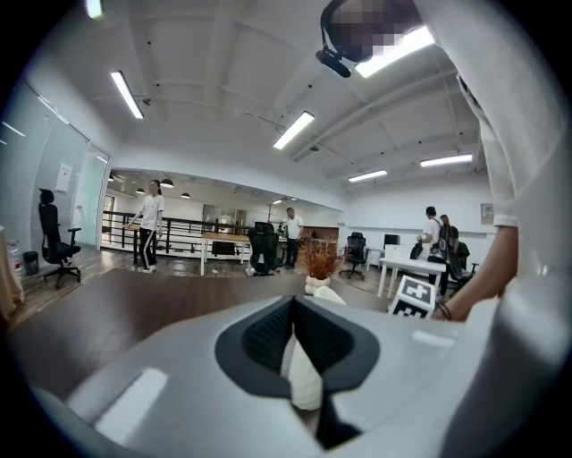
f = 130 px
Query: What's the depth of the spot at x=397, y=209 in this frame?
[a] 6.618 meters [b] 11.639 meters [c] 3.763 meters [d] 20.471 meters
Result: [c]
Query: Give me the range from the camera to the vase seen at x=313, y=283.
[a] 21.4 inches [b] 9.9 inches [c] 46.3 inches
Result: [a]
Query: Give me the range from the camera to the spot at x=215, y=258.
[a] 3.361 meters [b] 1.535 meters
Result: [a]
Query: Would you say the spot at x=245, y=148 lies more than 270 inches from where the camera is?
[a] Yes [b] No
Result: [b]
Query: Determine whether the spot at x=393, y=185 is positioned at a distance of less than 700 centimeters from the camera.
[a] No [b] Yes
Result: [b]
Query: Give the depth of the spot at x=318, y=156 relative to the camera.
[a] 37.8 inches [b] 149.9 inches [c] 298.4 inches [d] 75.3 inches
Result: [b]
